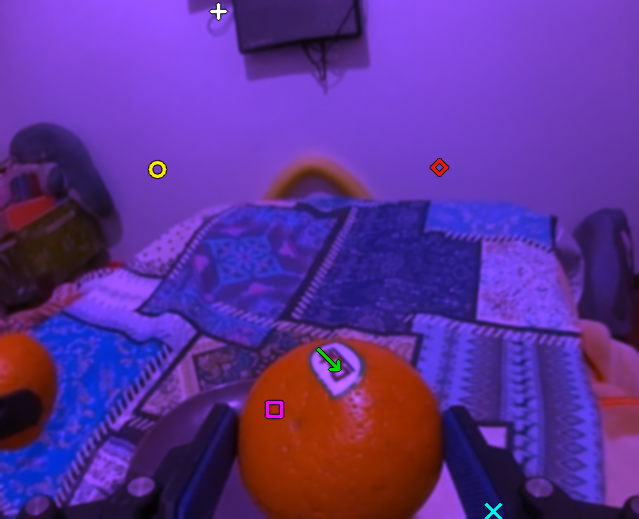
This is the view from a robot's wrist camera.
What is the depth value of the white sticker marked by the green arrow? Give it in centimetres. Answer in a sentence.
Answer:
The z-distance from the camera to the white sticker marked by the green arrow is 9.7 centimetres.
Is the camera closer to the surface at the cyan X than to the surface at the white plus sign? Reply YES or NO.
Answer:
YES
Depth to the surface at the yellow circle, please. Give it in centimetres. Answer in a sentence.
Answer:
The z-distance from the camera to the surface at the yellow circle is 139.2 centimetres.
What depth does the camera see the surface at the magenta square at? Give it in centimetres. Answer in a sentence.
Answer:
Looking through the camera, the surface at the magenta square is about 9.3 centimetres away.
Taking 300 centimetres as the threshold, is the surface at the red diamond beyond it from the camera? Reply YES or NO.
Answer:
NO
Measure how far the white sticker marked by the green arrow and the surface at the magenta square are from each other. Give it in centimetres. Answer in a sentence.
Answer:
The direct distance between the white sticker marked by the green arrow and the surface at the magenta square works out to 2.0 centimetres.
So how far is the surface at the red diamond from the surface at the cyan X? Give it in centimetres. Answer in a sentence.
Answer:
The estimated distance from the surface at the cyan X to the surface at the red diamond is 128.6 centimetres.
